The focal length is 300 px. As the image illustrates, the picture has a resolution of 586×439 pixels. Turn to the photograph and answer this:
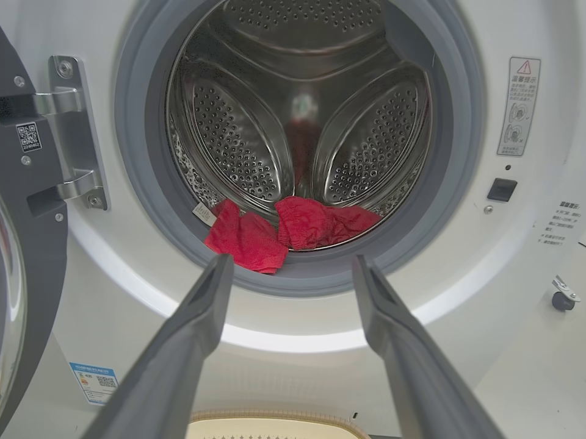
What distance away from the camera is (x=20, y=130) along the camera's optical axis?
21.5 centimetres

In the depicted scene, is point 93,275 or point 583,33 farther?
point 93,275

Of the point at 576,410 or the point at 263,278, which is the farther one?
the point at 576,410

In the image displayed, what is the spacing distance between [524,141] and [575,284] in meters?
1.132

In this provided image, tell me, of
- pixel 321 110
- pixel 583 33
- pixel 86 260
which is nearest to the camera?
pixel 583 33

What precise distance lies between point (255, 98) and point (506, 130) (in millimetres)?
447

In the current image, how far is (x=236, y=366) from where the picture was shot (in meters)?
0.372

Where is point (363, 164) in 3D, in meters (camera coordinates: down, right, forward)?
(-0.112, 0.147, 0.624)

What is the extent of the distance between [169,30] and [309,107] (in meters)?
0.364

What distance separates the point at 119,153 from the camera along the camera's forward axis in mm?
283

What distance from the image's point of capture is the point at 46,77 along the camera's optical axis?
248 mm

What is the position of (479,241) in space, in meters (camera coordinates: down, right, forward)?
(0.021, 0.178, 0.279)

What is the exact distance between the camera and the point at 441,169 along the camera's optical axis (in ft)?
0.887

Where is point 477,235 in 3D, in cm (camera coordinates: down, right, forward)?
(1.6, 17.3, 27.6)

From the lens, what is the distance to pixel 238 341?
34.5 cm

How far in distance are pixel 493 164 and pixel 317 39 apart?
39.0 cm

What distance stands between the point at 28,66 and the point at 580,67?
1.391ft

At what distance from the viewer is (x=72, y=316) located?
1.117ft

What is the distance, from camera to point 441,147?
0.886 ft

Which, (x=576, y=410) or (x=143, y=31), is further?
(x=576, y=410)

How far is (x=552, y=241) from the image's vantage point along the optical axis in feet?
0.840

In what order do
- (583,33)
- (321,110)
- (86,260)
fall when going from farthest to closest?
(321,110)
(86,260)
(583,33)

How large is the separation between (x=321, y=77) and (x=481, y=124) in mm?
358
